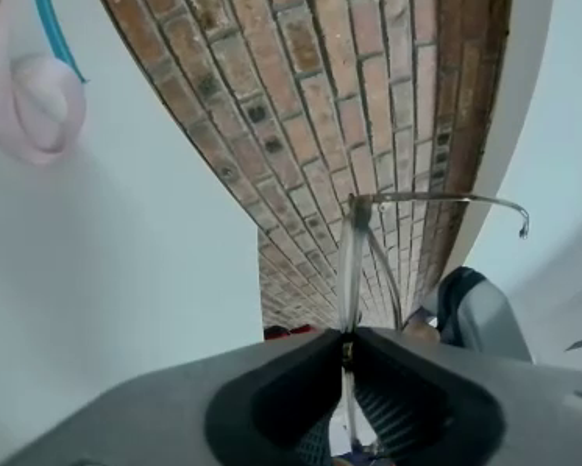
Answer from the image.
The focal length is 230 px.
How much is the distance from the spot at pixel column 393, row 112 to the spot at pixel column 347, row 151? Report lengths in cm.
About 14.4 cm

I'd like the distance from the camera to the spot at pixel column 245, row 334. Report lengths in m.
About 0.473 m

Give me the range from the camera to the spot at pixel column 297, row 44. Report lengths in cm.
About 34.1 cm

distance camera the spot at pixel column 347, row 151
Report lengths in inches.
About 21.1 in

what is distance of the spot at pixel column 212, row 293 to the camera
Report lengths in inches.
About 16.7 in

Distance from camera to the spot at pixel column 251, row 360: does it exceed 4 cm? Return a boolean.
True

